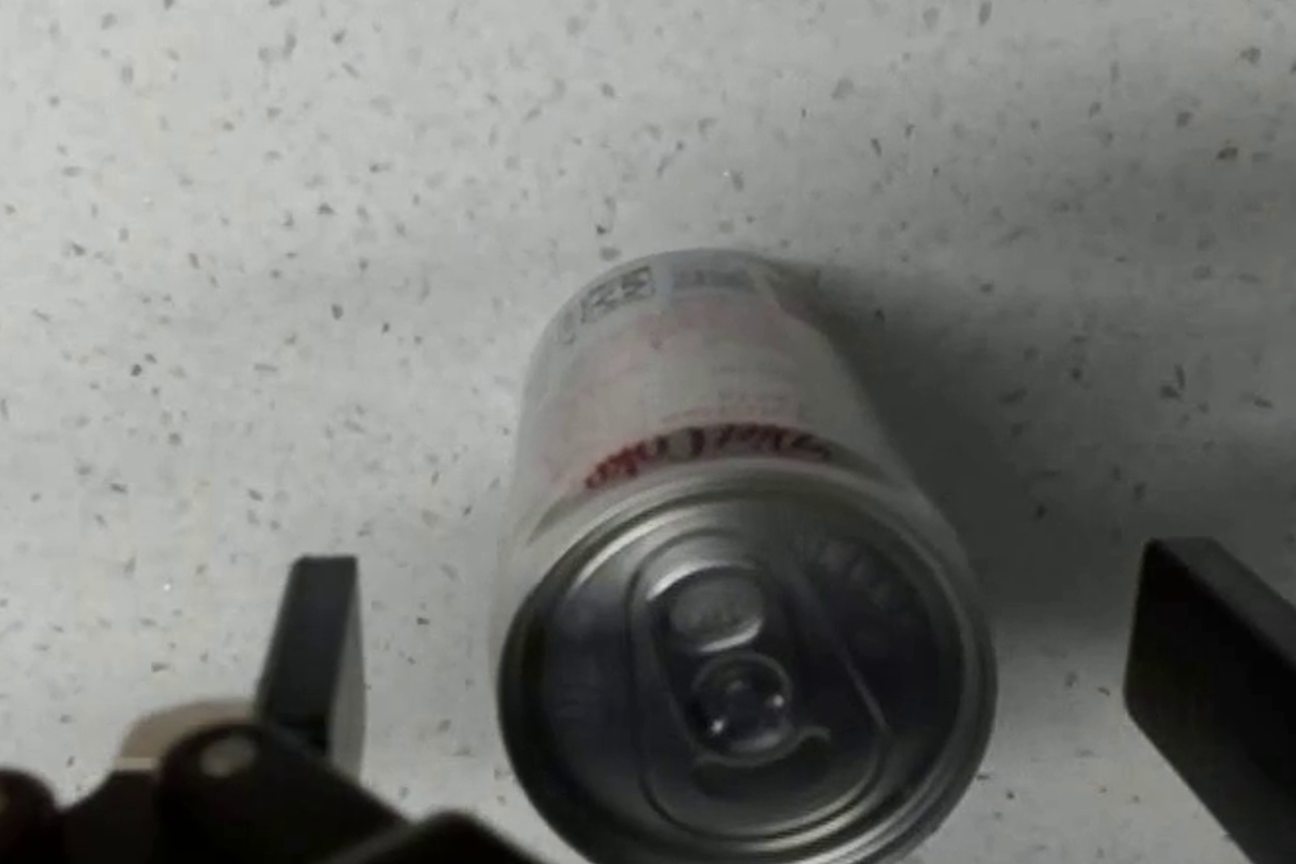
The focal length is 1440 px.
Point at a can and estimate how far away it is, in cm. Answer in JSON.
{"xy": [741, 631], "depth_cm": 16.0}
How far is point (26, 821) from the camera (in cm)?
10.7
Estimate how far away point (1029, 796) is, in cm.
27.2
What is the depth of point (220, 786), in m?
0.111
